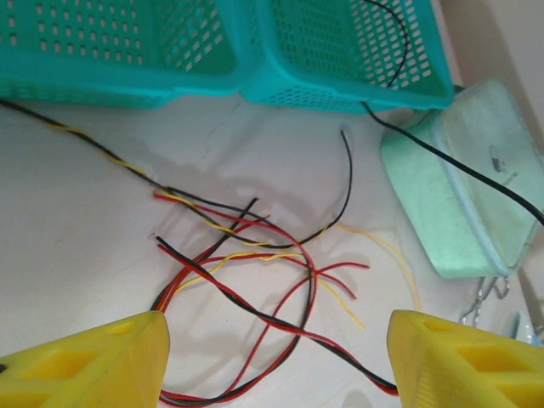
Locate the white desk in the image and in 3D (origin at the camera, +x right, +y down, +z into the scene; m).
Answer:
(76, 229), at (-0.145, 0.020, 0.246)

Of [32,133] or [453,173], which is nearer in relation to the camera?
[32,133]

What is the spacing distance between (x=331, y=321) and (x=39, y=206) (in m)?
0.283

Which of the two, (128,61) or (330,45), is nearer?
(128,61)

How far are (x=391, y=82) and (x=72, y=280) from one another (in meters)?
0.403

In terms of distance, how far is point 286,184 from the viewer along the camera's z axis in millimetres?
359

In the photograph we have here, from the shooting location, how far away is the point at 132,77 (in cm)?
18.4

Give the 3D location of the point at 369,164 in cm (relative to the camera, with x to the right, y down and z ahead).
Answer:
(12.7, -5.1, 43.9)

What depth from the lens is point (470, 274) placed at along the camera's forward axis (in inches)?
16.93

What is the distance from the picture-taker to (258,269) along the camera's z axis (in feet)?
1.049

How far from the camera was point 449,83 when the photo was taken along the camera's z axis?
384 mm

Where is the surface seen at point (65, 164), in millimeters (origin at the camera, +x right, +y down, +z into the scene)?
(-156, -29, 251)

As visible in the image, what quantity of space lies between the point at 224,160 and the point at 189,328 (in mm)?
155

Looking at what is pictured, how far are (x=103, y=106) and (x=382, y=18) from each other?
0.365m

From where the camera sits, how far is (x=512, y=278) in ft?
1.908

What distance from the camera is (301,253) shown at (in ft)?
1.126

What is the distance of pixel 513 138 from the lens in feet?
1.616

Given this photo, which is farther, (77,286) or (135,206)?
(135,206)
